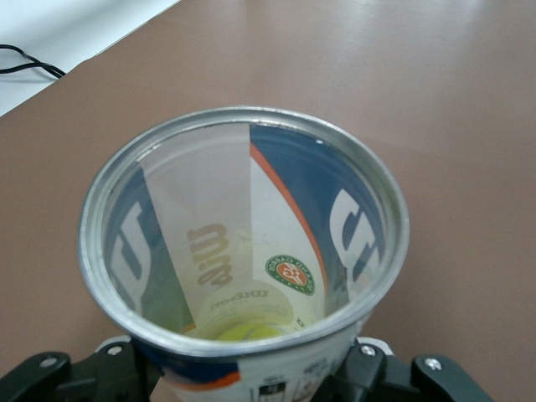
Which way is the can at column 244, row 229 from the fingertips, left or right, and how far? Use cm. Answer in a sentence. With respect to the gripper tips, the lateral displacement of the can at column 244, row 229 is 0.3 cm to the left.
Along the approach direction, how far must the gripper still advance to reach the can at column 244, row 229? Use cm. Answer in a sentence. In the pointing direction, the distance still to close between the jaws and the can at column 244, row 229 is 0.9 cm.
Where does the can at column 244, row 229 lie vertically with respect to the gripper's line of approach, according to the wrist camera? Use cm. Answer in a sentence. According to the wrist camera, the can at column 244, row 229 sits relative to the claw's center line at 4.8 cm up.
